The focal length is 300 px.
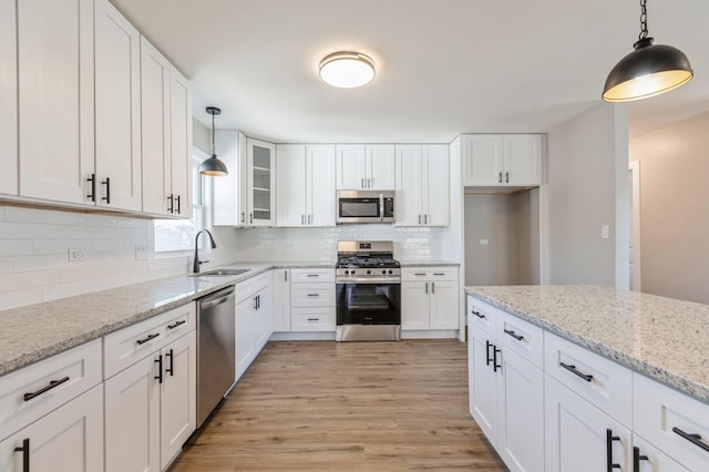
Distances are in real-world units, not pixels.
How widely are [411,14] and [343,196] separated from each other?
236 centimetres

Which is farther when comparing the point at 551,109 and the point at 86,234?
the point at 551,109

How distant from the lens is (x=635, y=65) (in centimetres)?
119

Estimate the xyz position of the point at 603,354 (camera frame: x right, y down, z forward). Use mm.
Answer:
(739, 351, 884)

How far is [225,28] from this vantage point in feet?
5.61

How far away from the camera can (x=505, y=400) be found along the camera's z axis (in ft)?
4.87

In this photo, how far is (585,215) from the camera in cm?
290

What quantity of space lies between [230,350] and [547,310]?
2127mm

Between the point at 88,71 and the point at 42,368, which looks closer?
the point at 42,368

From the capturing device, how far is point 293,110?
283cm

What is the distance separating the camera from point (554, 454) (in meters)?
1.13

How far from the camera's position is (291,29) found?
1.73 meters

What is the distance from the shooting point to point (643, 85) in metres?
1.41

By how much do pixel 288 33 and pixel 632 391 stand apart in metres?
2.21

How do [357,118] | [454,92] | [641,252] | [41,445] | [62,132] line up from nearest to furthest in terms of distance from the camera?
[41,445], [62,132], [454,92], [357,118], [641,252]

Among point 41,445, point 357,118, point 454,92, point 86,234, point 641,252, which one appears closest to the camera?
point 41,445

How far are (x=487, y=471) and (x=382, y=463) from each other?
561 millimetres

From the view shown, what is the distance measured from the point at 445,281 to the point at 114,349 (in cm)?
316

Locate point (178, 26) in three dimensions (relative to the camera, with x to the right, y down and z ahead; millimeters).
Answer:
(-1000, -1196, 1694)

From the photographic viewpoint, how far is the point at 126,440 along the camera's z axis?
1.23 m

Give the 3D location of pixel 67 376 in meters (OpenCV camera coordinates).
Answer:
(-0.93, 0.46, 0.97)

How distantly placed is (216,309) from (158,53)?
1.69 metres

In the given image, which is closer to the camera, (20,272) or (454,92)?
(20,272)
